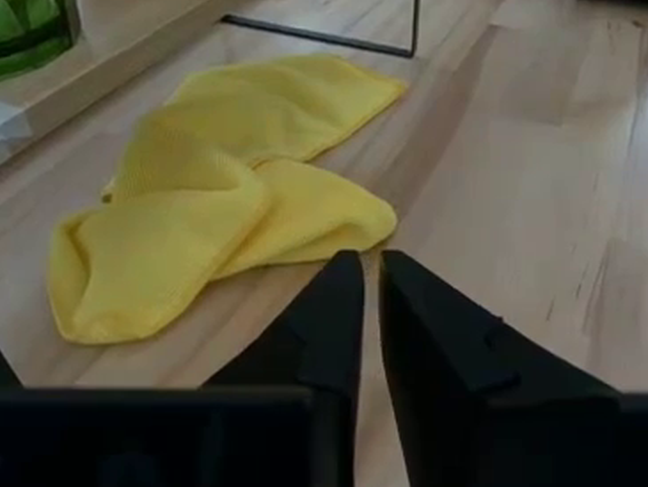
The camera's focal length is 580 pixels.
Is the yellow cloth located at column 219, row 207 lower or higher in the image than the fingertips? higher
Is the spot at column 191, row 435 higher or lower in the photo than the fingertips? lower
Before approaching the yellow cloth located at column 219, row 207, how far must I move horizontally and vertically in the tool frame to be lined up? 6.5 centimeters left; 5.4 centimeters down
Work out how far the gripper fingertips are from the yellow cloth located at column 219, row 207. roughly 19.1 centimeters
